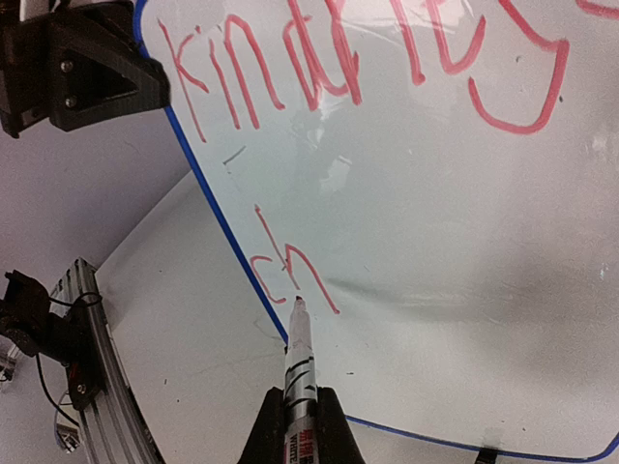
Depth-wise, how much farther is the point at 368,161 than the point at 509,42? Give it in inches.

1.7 inches

Next, the distance between the point at 368,161 and the marker at pixel 298,372. Give it in inches.

2.8 inches

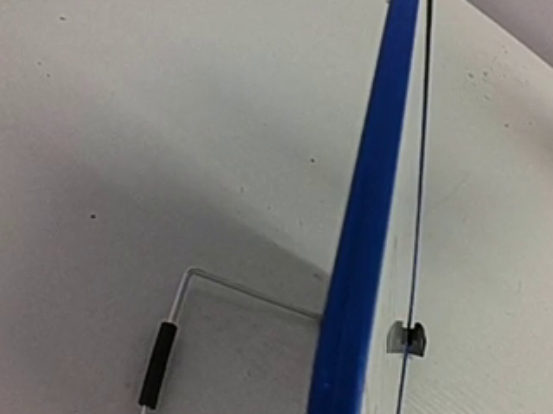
Depth-wise, how much farther is the point at 23,212 than the point at 351,395? Give it in inches.

12.4 inches

Next, the distance between the black sleeve at pixel 156,364 and the point at 297,52. Give it in inches.

13.2 inches

